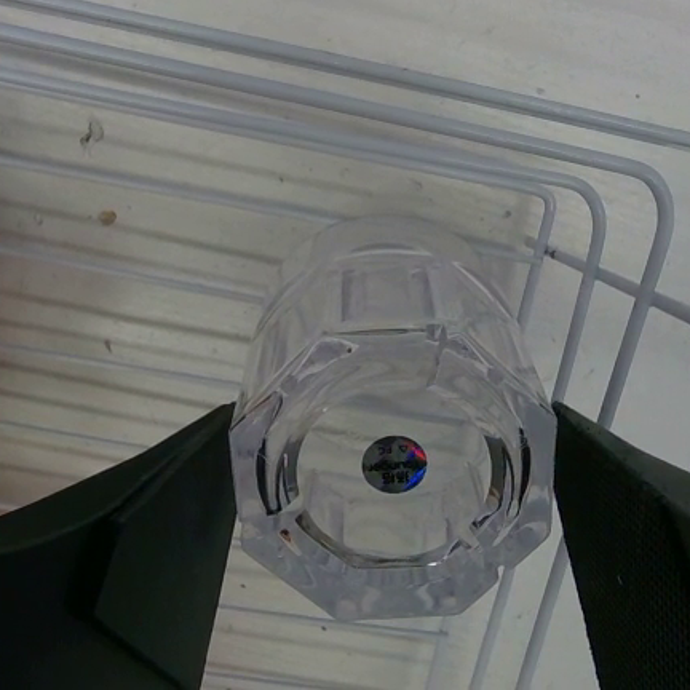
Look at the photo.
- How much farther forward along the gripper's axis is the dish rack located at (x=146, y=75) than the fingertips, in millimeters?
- 107 millimeters
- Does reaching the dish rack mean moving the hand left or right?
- Left
